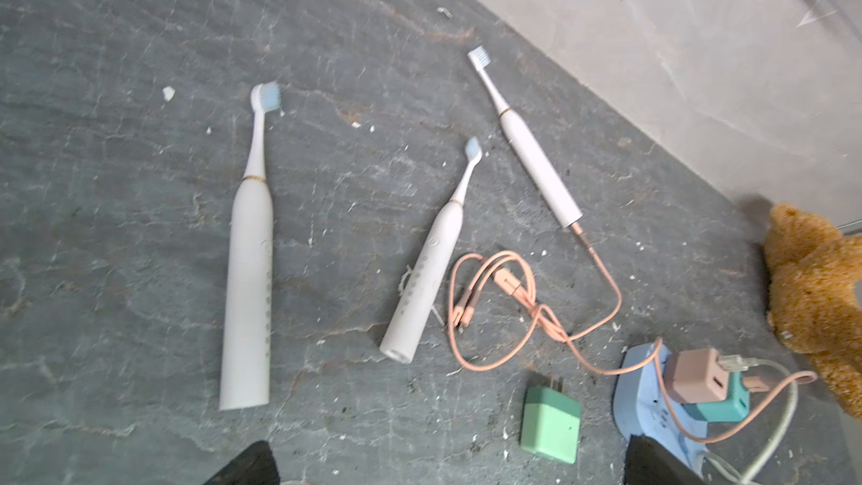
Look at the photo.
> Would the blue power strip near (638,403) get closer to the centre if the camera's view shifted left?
No.
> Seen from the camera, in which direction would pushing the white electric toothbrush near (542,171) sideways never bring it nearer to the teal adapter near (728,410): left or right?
Left.
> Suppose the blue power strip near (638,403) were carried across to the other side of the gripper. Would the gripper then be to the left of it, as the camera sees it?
No.
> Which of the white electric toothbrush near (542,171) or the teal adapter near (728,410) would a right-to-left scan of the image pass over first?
The teal adapter.
